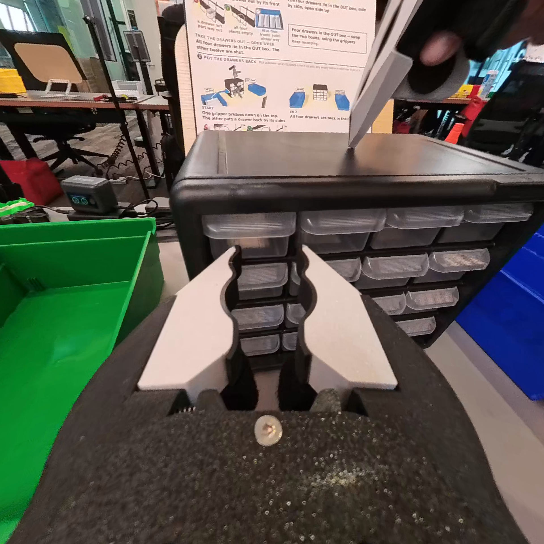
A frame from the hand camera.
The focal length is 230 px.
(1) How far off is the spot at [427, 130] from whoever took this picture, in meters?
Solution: 4.16
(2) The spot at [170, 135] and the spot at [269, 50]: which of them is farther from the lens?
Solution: spot at [170, 135]
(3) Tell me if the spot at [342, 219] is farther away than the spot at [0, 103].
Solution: Nope
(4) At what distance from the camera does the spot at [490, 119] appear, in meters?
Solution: 1.97
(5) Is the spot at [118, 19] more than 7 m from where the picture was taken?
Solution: Nope
